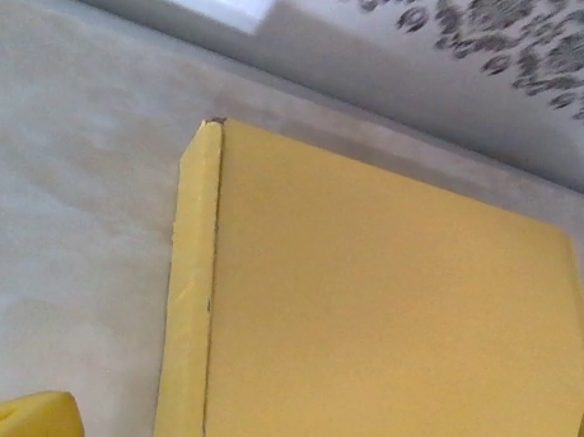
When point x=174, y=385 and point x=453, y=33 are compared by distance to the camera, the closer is point x=174, y=385.
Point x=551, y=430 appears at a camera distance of 19.5 centimetres.
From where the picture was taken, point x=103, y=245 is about 16.9 centimetres away.
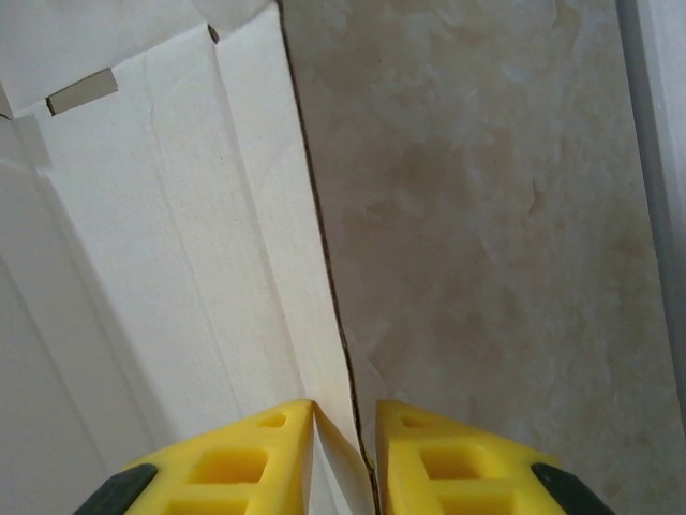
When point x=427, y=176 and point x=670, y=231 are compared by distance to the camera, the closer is point x=427, y=176.
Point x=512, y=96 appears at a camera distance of 31.8 centimetres.
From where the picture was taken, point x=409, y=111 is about 29.2 centimetres away.
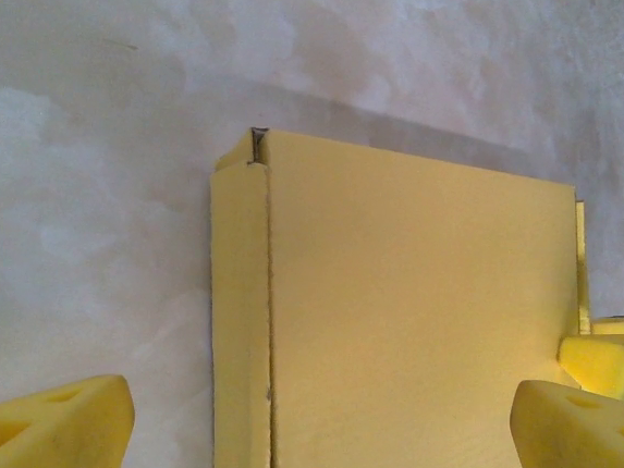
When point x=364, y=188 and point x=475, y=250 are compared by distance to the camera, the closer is point x=364, y=188.
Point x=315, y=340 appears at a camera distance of 12.2 centimetres.
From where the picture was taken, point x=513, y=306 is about 18.7 centimetres away.
